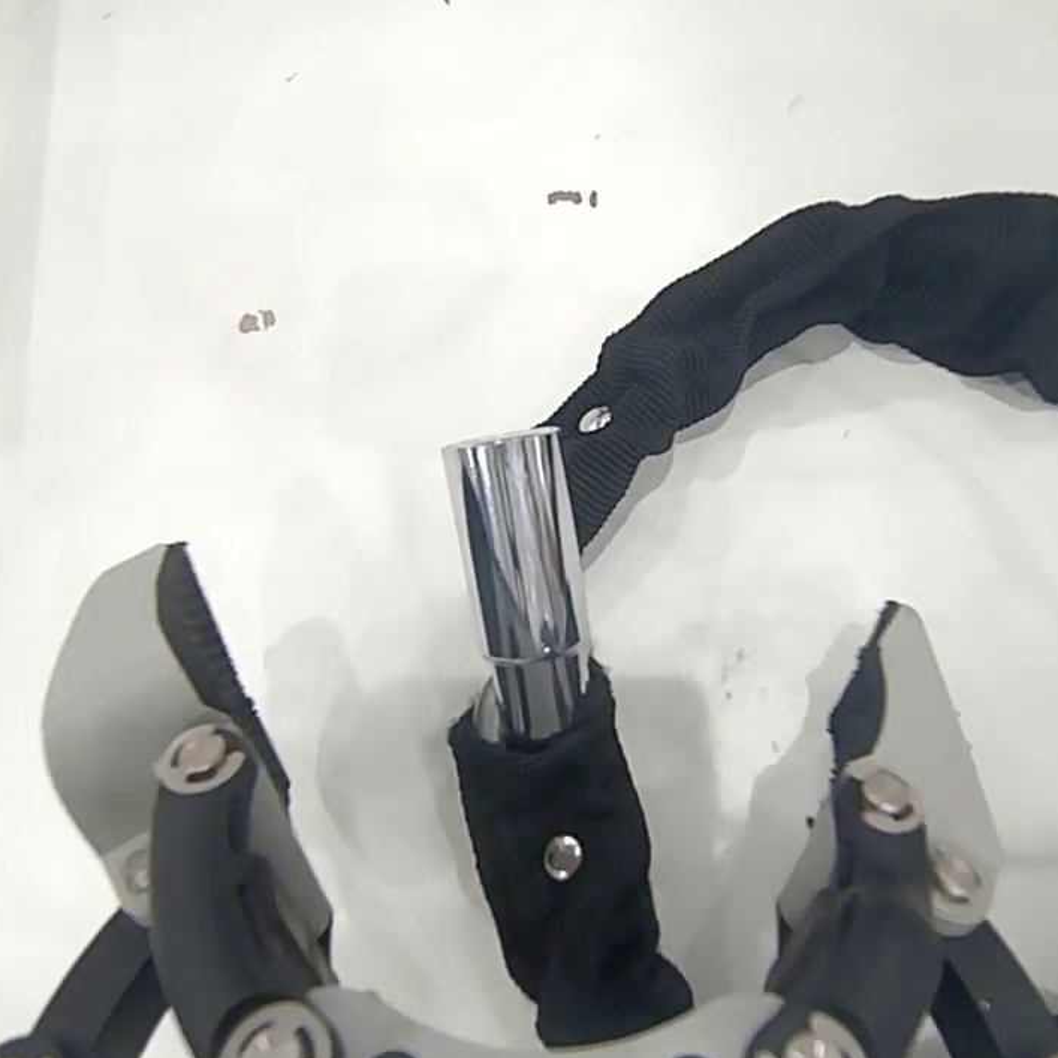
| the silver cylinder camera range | 106 mm. |
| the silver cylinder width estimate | 17 mm. |
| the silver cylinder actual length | 46 mm. |
